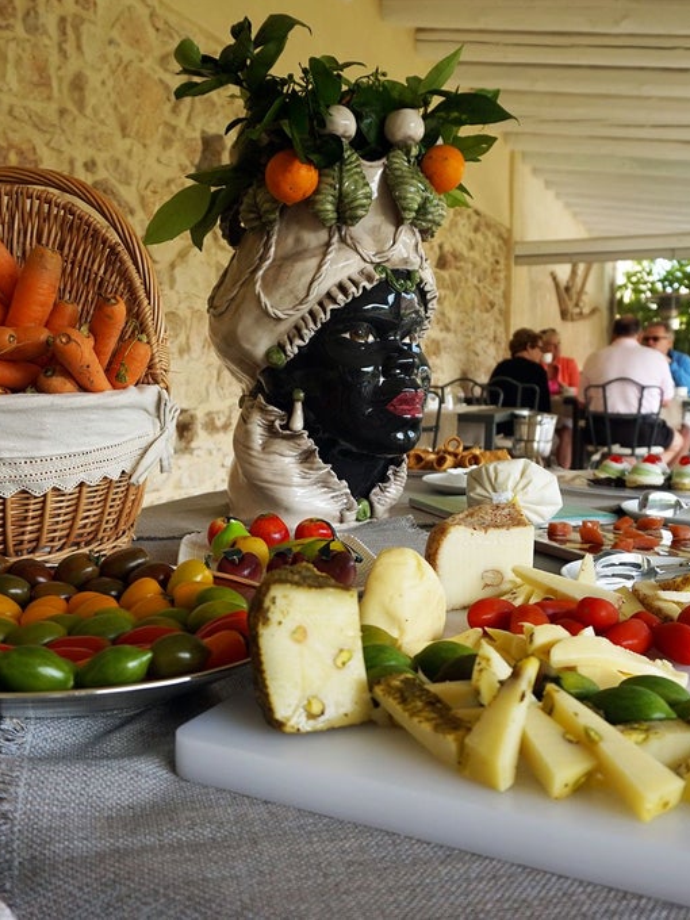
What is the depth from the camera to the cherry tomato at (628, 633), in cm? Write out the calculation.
Opposite edges: (606, 630), (650, 647)
Physical size across the view ≈ 3.7 cm
Apparent size = sqrt((650 - 606)^2 + (647 - 630)^2) = 47 px
Focal length ≈ 960 px
Depth = focal length * physical size / apparent size = 960 * 3.7 / 47 = 75.6 cm
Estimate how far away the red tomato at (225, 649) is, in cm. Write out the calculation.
Opposite edges: (207, 651), (247, 645)
Physical size across the view ≈ 2.8 cm
Apparent size = sqrt((247 - 207)^2 + (651 - 645)^2) = 40 px
Depth = focal length * physical size / apparent size = 960 * 2.8 / 40 = 67.2 cm
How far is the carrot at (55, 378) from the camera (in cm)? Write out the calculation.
Opposite edges: (34, 388), (81, 388)
Physical size across the view ≈ 5.4 cm
Apparent size = 81 - 34 = 47 px
Depth = focal length * physical size / apparent size = 960 * 5.4 / 47 = 110.3 cm
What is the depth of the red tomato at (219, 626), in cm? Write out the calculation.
Opposite edges: (198, 630), (248, 626)
Physical size across the view ≈ 3.6 cm
Apparent size = sqrt((248 - 198)^2 + (630 - 626)^2) = 50 px
Depth = focal length * physical size / apparent size = 960 * 3.6 / 50 = 69.1 cm
